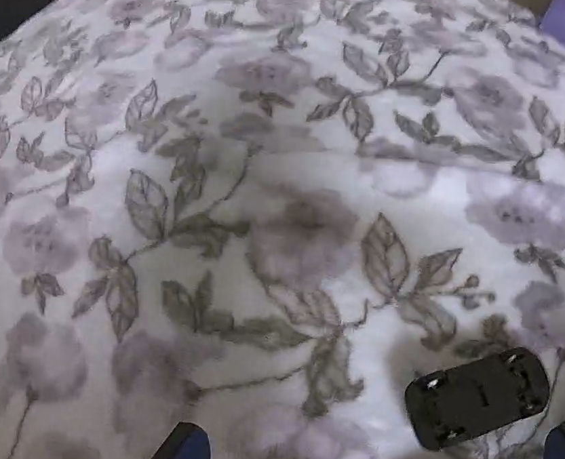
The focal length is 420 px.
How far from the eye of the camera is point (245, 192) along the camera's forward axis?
0.792 ft

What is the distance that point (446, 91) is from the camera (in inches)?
11.11

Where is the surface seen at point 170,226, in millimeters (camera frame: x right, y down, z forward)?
(-64, -3, 234)

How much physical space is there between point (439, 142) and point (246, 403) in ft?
0.649

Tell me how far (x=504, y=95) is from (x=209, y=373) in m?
0.284

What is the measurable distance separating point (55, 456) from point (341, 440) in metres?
0.154

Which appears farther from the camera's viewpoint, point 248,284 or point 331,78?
point 331,78

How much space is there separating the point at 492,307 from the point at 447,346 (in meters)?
0.035

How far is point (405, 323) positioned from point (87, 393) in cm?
17.1

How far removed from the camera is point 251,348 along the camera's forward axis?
19.7 centimetres

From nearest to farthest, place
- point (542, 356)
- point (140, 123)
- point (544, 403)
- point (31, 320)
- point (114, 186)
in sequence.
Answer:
point (544, 403) → point (542, 356) → point (31, 320) → point (114, 186) → point (140, 123)

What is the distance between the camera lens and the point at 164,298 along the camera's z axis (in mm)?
213

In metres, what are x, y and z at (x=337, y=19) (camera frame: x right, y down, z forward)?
(0.038, -0.187, 0.333)

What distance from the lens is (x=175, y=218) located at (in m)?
0.237

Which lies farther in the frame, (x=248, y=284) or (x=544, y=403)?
(x=248, y=284)

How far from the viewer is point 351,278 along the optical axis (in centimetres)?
21.2

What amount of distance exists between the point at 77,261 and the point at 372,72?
236mm

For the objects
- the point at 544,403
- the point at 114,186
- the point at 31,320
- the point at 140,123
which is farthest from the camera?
the point at 140,123

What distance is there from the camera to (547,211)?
22.2 cm

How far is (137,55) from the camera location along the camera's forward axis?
32.6cm

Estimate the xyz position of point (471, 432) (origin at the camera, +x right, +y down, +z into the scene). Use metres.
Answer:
(0.077, 0.084, 0.146)

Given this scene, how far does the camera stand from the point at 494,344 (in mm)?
188

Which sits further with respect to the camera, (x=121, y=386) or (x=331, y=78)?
(x=331, y=78)
